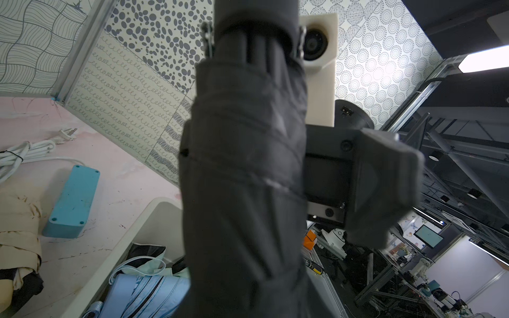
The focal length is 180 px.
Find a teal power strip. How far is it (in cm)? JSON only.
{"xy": [73, 201], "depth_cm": 33.8}
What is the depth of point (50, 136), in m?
0.45
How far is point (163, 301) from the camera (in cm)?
23.5
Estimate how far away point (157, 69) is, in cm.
62.2
